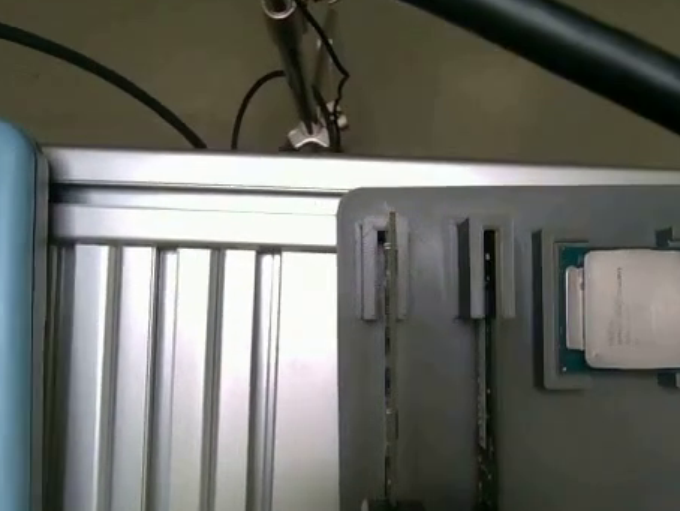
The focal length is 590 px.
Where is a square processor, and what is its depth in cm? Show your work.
Location: (635, 301)
Edges: (632, 250), (634, 370)
Apparent size = sqrt((634 - 632)**2 + (370 - 250)**2) = 120 px
True size ~ 4.2 cm
Distance from the camera = focal length * true size / apparent size = 590 * 4.2 / 120 = 20.6 cm
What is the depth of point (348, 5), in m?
1.116
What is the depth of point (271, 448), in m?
0.227
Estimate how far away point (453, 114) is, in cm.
110.3
